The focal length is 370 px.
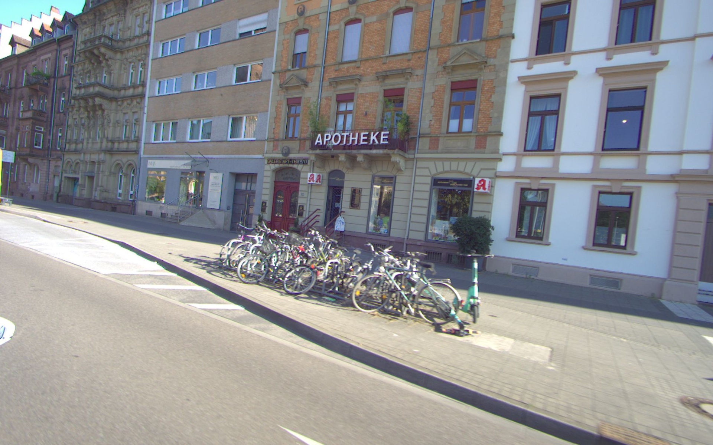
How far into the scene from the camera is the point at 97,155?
103 feet

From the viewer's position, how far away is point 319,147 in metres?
18.0

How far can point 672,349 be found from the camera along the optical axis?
638cm

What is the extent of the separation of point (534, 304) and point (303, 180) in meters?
13.5

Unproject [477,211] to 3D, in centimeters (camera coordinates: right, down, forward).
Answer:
(484, -80, 1495)

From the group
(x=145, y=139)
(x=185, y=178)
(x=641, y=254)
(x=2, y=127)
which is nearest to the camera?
(x=641, y=254)

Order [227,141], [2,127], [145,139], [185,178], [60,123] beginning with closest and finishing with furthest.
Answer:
[227,141], [185,178], [145,139], [60,123], [2,127]

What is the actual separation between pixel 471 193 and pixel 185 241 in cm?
1155

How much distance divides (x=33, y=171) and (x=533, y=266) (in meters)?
48.5

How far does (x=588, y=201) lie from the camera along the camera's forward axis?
13.1 meters

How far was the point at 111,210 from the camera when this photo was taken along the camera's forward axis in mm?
30429

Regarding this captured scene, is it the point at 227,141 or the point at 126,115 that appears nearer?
the point at 227,141

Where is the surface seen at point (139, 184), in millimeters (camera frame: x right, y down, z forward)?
(-16892, -3608, 28376)

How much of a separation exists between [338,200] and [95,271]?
597 inches

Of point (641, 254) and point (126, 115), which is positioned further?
point (126, 115)

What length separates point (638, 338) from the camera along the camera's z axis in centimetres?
682

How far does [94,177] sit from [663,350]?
37.9 meters

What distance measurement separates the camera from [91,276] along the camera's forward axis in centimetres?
706

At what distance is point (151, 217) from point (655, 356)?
29527 mm

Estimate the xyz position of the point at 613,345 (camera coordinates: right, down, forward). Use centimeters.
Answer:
(419, 179, 602)

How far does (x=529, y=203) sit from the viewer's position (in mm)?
14202

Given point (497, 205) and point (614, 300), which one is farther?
point (497, 205)

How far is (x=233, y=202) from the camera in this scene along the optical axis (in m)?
23.5
